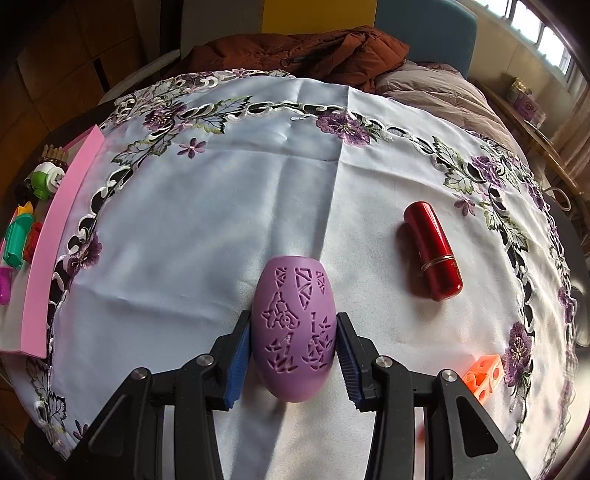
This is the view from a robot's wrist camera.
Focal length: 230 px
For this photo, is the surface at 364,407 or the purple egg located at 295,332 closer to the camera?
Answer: the surface at 364,407
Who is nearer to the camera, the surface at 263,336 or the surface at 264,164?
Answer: the surface at 263,336
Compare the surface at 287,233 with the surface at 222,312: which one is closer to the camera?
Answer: the surface at 222,312
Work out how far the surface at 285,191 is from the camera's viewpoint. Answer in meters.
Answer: 0.163 metres
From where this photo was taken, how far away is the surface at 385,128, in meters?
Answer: 0.214 metres
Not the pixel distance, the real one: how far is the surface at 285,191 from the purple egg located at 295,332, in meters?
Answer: 0.106 metres
